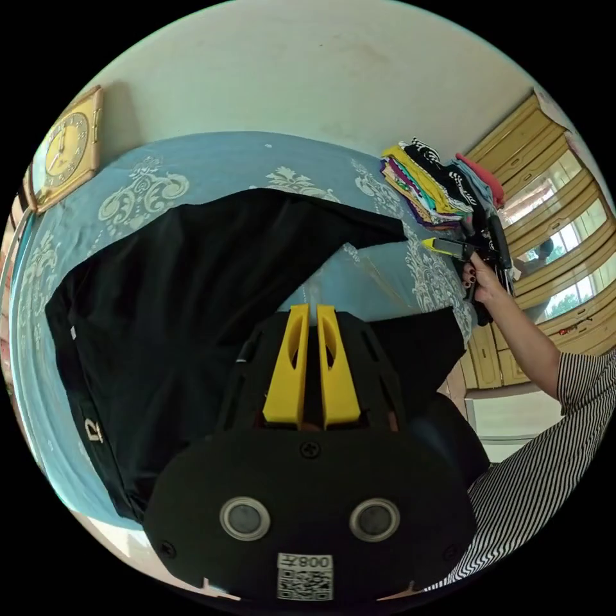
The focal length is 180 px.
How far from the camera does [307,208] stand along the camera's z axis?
375 millimetres

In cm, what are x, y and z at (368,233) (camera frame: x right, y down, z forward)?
(16.8, -22.4, 46.6)

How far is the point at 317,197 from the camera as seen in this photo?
425 mm

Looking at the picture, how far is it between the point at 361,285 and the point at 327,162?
537 millimetres

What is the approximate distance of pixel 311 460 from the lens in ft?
0.145

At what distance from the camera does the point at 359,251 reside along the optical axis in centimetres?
43.9

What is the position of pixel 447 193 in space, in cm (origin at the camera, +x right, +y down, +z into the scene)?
(54.6, -47.2, 48.9)

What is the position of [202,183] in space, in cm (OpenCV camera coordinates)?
(-26.8, -32.6, 33.4)

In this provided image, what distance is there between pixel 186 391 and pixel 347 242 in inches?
17.90

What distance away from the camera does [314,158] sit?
0.521m

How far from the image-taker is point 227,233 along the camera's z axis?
302 mm

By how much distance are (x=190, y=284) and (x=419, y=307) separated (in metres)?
0.556

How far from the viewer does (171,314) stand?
0.763ft

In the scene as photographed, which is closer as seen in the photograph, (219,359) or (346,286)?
(219,359)

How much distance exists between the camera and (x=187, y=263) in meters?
0.261

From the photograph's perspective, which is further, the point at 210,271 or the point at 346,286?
the point at 346,286

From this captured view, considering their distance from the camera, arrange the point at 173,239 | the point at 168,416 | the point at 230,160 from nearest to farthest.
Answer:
1. the point at 168,416
2. the point at 173,239
3. the point at 230,160

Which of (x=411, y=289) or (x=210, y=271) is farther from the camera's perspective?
(x=411, y=289)

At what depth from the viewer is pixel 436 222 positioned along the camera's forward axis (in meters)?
0.612

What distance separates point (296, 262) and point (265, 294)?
0.313 ft

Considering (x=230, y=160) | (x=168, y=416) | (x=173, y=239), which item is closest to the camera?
(x=168, y=416)

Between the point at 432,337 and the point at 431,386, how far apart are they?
13.7 centimetres

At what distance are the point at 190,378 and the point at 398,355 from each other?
400 millimetres
